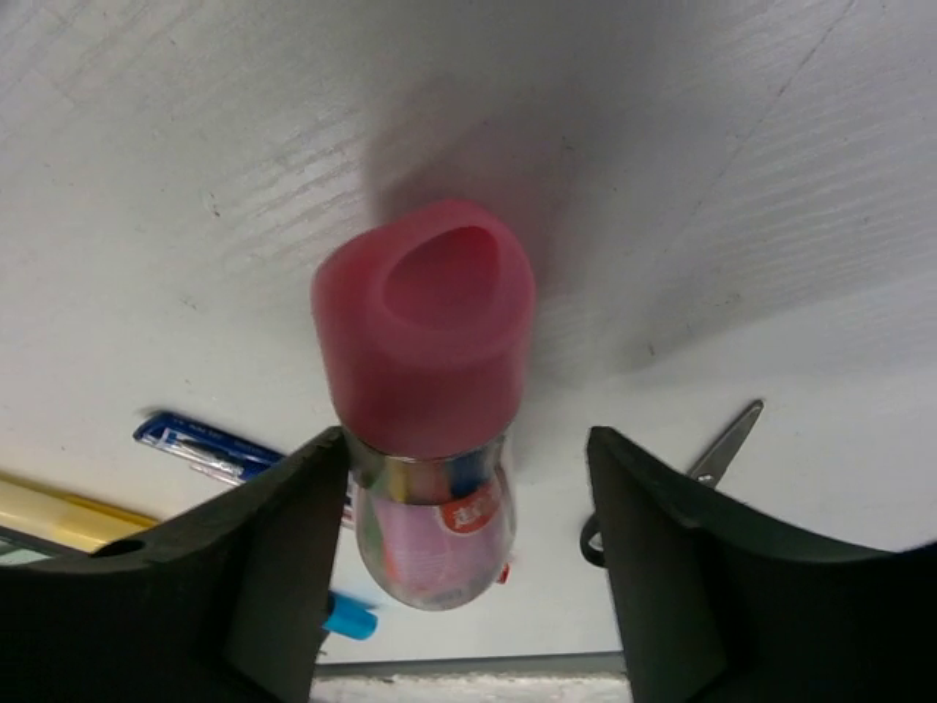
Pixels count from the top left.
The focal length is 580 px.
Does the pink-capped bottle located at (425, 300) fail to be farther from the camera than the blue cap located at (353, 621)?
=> yes
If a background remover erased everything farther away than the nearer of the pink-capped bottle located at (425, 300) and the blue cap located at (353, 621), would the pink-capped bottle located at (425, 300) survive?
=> yes
